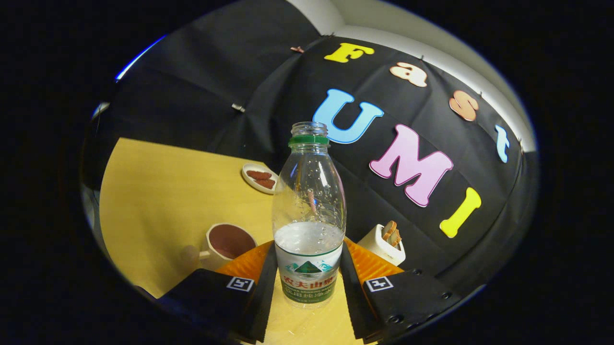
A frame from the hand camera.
distance camera the spot at (314,253) Answer: roughly 9.8 cm
distance camera the bottle seen at (309,215) Answer: roughly 10.1 cm
distance camera the white holder seen at (383,242) Answer: roughly 32.3 cm
distance camera the small oval dish seen at (259,177) Answer: roughly 64.6 cm
distance camera the spot at (220,232) Answer: roughly 20.0 cm
